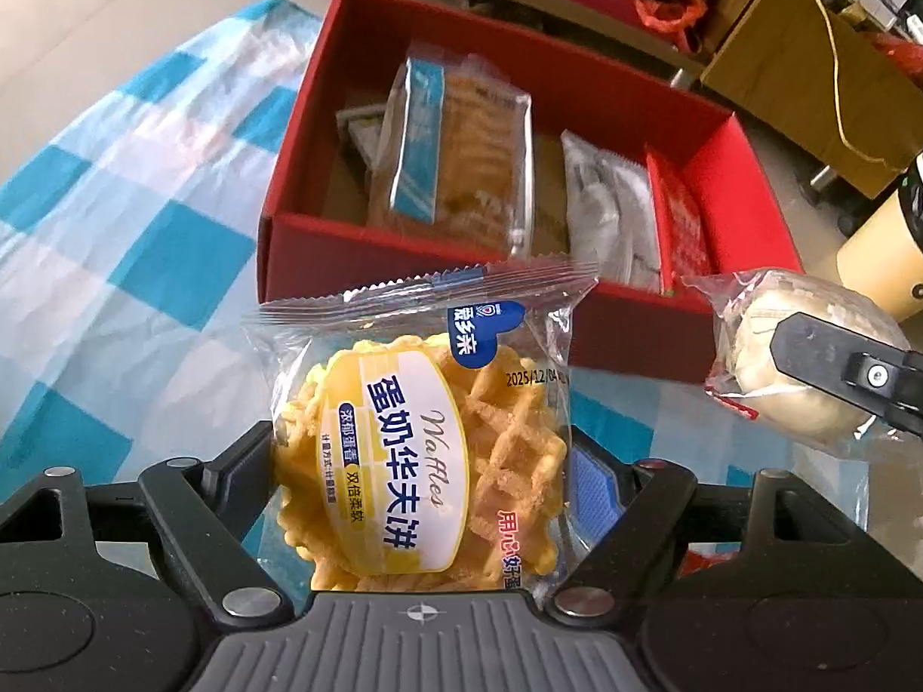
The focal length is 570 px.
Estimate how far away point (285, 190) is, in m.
0.200
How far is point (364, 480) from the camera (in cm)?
11.5
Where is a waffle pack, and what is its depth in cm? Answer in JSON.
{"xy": [423, 438], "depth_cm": 11.8}
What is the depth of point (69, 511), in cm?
7.3
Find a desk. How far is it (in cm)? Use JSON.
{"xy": [69, 278], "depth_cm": 22.7}
